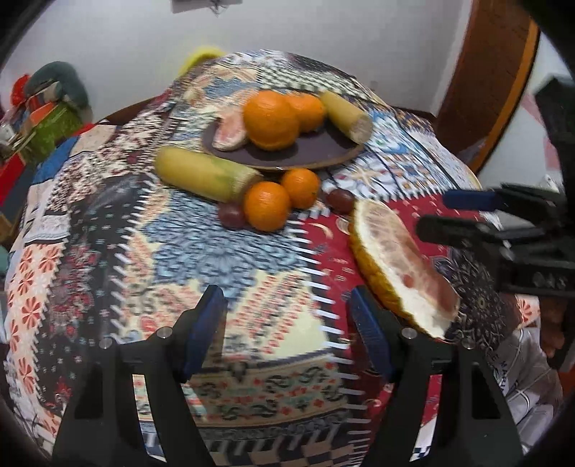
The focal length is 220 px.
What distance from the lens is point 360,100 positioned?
0.395 m

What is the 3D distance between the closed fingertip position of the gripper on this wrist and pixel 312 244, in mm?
44

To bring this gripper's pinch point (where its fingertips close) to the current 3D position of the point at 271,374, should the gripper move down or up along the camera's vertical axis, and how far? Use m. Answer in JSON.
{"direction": "down", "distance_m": 0.041}

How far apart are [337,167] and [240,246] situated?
130 millimetres

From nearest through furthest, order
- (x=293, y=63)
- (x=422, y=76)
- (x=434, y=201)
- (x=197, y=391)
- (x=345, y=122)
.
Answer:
(x=197, y=391), (x=434, y=201), (x=345, y=122), (x=293, y=63), (x=422, y=76)

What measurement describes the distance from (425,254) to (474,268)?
0.058 meters

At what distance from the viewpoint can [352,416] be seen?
84mm

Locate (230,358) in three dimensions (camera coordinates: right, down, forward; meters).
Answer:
(-0.032, 0.069, 0.103)

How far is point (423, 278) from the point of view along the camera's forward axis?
0.123 m

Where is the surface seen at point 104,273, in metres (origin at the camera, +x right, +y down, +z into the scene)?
(-0.140, 0.032, 0.122)

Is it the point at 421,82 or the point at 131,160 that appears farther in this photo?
the point at 421,82

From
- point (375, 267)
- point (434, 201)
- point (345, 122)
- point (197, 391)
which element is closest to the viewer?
point (197, 391)

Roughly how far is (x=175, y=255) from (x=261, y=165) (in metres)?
0.123

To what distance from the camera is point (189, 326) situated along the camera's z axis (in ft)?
0.252

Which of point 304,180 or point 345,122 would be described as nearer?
point 304,180

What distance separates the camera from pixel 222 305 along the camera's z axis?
0.112 m

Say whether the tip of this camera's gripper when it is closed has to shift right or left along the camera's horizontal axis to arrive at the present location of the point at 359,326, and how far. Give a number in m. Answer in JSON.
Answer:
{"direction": "right", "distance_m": 0.035}

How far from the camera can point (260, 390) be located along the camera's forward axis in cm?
9.4

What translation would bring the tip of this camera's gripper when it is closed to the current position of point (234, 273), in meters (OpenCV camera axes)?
(-0.035, -0.007, 0.010)

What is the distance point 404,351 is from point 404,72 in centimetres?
213.2

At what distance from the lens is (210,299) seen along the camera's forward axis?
98 mm

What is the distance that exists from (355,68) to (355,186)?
1678 millimetres

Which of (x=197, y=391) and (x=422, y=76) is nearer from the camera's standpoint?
(x=197, y=391)

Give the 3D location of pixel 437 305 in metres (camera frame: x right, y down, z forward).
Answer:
(0.096, 0.048, 0.113)

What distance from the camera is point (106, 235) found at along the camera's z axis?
0.466 feet

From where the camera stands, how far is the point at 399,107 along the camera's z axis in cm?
167.8

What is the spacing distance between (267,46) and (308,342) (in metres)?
1.562
